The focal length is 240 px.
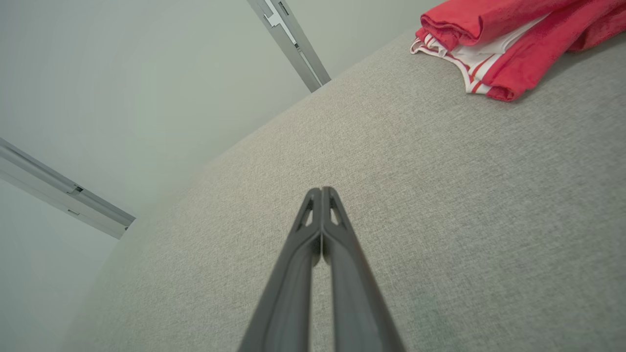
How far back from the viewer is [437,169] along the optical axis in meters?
0.190

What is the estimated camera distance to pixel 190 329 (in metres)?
0.238

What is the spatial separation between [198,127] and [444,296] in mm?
853

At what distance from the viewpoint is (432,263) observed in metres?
0.156

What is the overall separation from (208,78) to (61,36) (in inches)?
15.68

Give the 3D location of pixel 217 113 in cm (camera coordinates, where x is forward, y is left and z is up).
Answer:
(79.2, 31.0, 20.2)

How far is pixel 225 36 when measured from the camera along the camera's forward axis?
0.656 m

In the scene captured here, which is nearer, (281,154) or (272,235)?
(272,235)

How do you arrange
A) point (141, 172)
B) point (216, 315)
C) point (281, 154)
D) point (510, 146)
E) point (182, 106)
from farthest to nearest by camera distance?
point (141, 172) → point (182, 106) → point (281, 154) → point (216, 315) → point (510, 146)

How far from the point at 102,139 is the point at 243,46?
610 mm

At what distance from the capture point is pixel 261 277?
224 millimetres

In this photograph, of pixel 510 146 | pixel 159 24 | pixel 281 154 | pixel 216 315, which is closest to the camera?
pixel 510 146

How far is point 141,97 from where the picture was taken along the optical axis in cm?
74.3

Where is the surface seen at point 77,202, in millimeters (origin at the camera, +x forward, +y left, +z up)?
(897, 902, -107)

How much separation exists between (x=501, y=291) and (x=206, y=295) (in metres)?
0.255

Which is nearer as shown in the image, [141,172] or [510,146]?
[510,146]

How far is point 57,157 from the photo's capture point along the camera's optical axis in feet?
2.805

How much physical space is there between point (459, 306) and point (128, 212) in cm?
129.5

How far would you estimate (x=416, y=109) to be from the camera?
0.797ft

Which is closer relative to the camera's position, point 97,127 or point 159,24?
point 159,24

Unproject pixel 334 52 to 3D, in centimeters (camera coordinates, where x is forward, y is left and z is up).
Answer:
(69.6, -6.5, 35.5)

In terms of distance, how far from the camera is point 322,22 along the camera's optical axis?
646 mm

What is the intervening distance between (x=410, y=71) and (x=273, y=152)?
0.212 metres
